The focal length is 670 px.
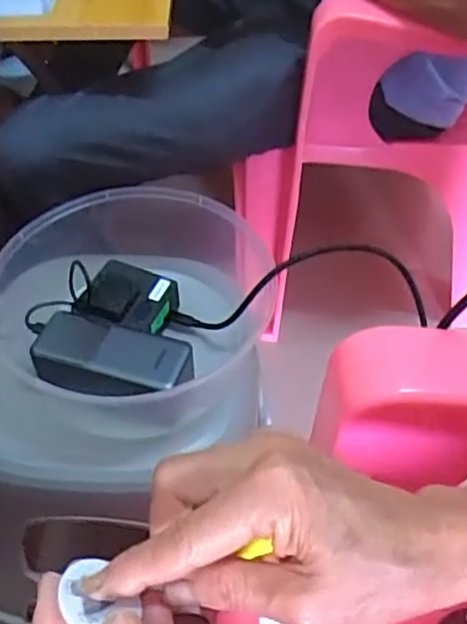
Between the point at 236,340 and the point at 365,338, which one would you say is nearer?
the point at 365,338

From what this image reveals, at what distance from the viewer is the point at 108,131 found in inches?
26.44

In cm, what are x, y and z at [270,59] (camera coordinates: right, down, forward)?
(3.9, -26.9, 70.2)

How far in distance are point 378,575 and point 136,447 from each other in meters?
0.338

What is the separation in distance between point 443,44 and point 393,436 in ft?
1.401

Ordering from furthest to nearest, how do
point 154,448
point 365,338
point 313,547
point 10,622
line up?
point 10,622 > point 154,448 > point 365,338 > point 313,547

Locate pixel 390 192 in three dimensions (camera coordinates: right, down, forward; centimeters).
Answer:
(24.7, -18.7, 105.2)

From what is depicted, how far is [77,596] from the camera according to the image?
10.10 inches

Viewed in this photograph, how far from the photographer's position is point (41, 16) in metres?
0.606

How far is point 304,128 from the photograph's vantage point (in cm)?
76.3

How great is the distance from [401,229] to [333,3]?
21.27 inches

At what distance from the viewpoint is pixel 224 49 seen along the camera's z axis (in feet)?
2.578

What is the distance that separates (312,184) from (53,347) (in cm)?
57.3

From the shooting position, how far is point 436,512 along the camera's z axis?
269mm

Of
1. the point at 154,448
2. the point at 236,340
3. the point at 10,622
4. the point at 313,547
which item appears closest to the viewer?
the point at 313,547

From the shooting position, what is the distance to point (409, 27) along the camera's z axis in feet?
2.059

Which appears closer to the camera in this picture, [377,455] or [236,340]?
[377,455]

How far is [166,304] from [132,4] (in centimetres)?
43.6

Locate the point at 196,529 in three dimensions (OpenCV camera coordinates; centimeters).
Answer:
(-1.3, 7.8, 25.0)

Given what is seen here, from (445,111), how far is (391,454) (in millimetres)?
517

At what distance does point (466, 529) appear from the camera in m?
0.262

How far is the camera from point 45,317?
23.79 inches

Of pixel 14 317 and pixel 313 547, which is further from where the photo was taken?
pixel 14 317
